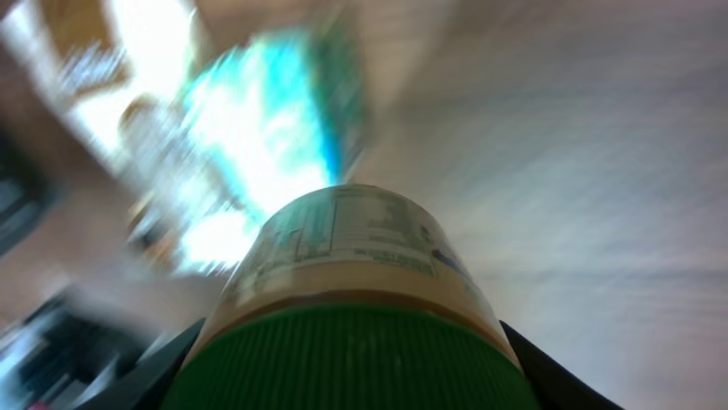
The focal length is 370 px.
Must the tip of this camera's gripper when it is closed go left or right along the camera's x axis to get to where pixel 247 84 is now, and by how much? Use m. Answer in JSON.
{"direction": "left", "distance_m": 0.056}

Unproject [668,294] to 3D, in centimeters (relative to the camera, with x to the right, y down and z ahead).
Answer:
(15.6, 4.6, 18.5)

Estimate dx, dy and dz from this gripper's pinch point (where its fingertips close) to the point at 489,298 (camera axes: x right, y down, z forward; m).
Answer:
(0.084, 0.027, 0.144)

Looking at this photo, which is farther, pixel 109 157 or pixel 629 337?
pixel 109 157

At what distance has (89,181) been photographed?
38.7 centimetres

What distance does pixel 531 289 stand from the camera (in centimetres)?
22.0

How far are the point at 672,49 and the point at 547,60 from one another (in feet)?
0.131

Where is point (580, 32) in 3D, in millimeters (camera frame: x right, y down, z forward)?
(83, -64, 138)

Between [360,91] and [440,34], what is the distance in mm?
50

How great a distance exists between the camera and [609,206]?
171mm

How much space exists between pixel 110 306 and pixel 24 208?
0.306 meters

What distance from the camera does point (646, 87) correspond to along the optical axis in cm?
13.9

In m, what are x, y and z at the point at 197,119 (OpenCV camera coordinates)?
(-0.097, -0.050, 0.217)

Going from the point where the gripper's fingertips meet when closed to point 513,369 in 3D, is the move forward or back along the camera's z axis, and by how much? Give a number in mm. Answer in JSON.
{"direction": "back", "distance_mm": 33}

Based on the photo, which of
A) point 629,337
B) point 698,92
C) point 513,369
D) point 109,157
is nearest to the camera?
point 513,369

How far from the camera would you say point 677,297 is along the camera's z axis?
18.4 centimetres

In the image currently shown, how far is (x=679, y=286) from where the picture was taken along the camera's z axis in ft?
0.590

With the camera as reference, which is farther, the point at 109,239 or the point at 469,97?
the point at 109,239

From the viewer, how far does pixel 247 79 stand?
180mm

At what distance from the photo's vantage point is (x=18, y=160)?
1.318ft

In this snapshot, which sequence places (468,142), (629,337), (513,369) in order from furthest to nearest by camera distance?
(629,337) → (468,142) → (513,369)

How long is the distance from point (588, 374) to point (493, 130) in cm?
18.4

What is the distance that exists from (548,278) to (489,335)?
170 millimetres

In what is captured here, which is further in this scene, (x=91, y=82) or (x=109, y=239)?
(x=109, y=239)

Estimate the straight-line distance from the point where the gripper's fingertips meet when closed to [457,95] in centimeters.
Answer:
12.3

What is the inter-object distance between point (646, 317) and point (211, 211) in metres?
0.279

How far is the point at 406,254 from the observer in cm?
7.5
